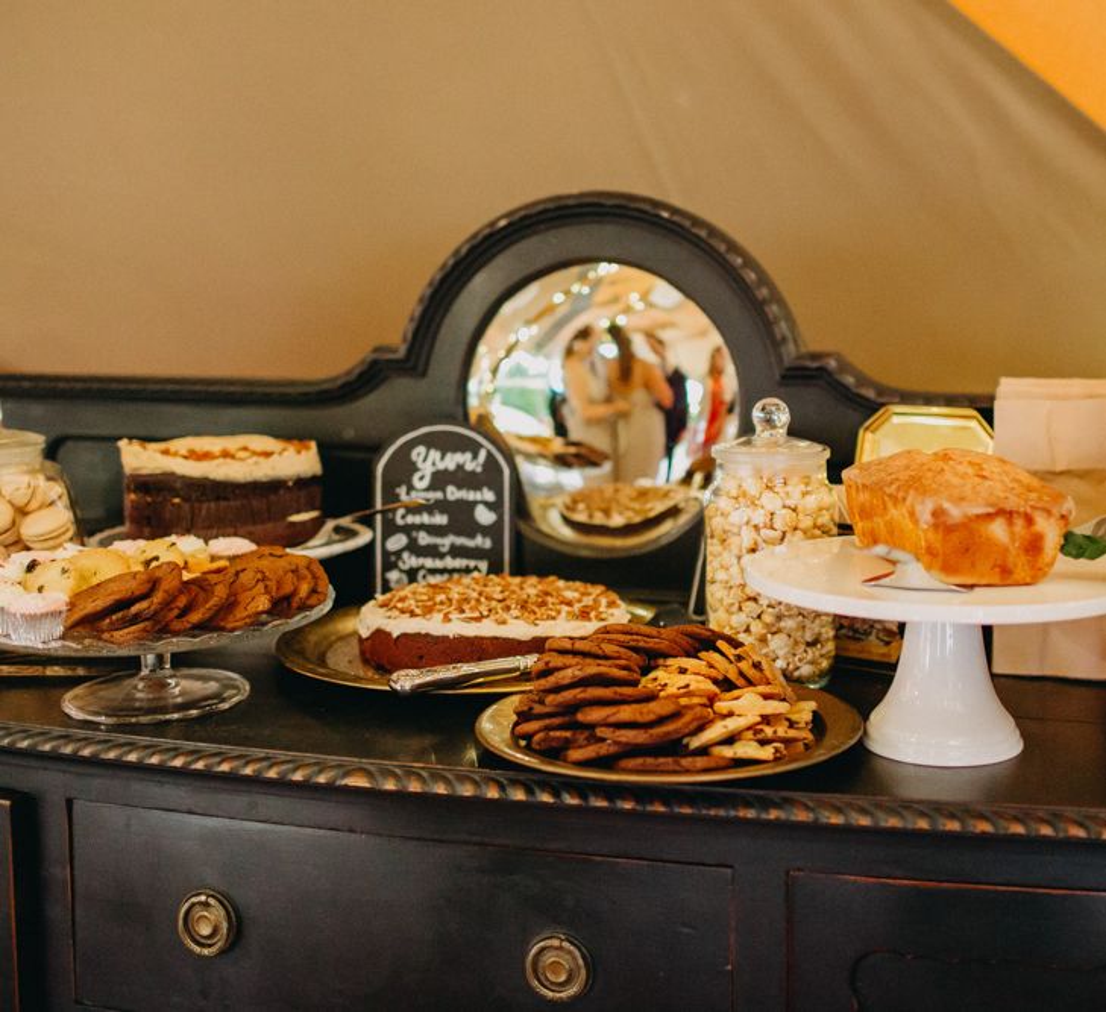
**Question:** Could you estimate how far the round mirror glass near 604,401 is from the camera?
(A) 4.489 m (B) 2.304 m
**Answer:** B

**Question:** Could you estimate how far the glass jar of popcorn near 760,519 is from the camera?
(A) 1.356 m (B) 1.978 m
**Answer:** B

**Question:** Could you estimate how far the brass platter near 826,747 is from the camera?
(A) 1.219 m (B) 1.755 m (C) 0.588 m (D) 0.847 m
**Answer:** B

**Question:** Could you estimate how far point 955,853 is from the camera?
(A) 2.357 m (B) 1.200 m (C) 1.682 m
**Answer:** C

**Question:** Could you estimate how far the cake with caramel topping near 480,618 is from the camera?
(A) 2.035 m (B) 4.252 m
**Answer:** A

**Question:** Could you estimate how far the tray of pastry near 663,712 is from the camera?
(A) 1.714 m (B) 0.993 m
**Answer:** A

